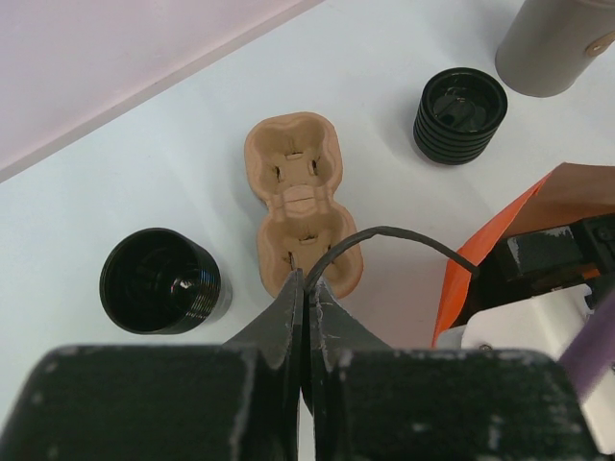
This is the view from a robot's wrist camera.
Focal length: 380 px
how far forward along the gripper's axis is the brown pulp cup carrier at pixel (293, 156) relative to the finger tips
28.2 cm.
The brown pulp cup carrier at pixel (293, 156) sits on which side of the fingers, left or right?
Left.
